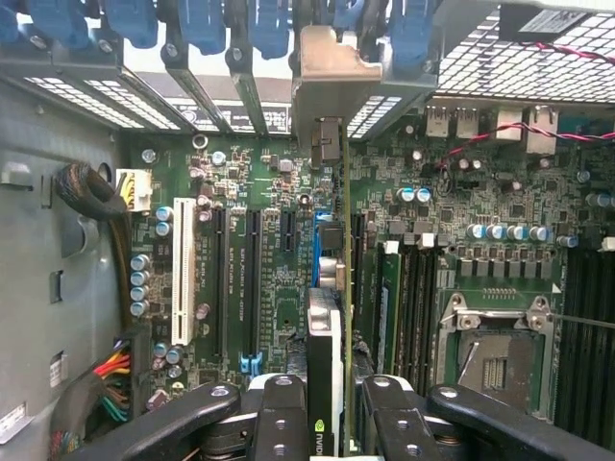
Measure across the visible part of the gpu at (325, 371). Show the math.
Real span ≈ 1.2 cm
Edge pixels: (306, 372), (342, 371)
Span in pixels = √((342 - 306)² + (372 - 371)²) = 36 px
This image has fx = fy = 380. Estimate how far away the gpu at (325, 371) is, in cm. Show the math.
Depth = focal length · real span / span in pixels = 380 · 1.2 / 36 = 12.7 cm
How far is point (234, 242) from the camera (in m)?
0.23
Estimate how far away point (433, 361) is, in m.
0.24
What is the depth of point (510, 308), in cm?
24.1
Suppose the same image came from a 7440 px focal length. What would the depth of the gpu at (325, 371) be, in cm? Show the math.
Depth = focal length · real span / span in pixels = 7440 · 1.2 / 36 = 248.0 cm
